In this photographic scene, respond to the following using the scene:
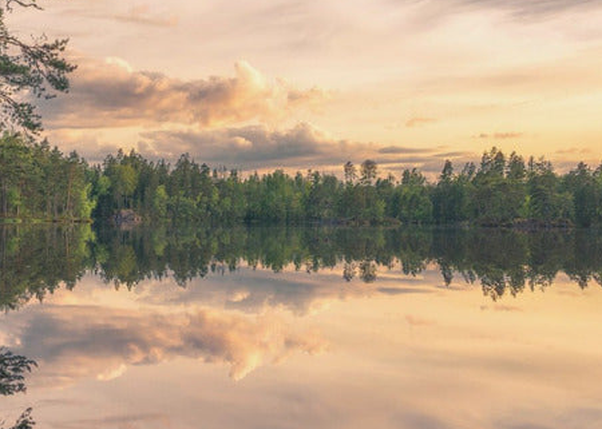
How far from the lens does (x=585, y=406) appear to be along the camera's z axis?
37.2 feet

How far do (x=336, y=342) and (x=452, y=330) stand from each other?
340 cm

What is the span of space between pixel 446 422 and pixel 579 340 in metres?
8.01

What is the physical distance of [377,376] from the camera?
13256 millimetres

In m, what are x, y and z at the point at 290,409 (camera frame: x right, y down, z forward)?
(-0.14, 2.78, 11.06)

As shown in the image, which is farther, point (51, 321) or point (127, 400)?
point (51, 321)

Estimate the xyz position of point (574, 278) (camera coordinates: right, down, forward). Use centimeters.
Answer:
(1213, 274, 3309)

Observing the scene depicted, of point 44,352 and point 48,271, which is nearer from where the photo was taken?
point 44,352

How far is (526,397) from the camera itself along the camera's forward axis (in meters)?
11.9

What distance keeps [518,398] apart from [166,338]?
8.41m

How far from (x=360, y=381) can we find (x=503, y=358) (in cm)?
364

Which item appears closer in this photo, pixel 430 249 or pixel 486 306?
pixel 486 306

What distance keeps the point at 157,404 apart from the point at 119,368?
2.95m

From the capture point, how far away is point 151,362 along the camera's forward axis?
47.6 ft

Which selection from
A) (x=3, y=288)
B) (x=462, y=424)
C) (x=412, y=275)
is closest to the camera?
(x=462, y=424)

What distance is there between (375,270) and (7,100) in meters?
19.7

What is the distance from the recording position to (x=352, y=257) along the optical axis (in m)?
51.4

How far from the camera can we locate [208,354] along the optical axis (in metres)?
15.3

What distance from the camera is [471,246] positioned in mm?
68088

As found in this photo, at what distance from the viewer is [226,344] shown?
16558 mm

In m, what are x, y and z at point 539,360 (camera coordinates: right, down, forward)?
(4.68, 2.80, 14.80)

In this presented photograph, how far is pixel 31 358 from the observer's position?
49.2 feet

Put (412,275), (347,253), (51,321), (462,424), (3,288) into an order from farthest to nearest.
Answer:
(347,253) > (412,275) > (3,288) > (51,321) > (462,424)
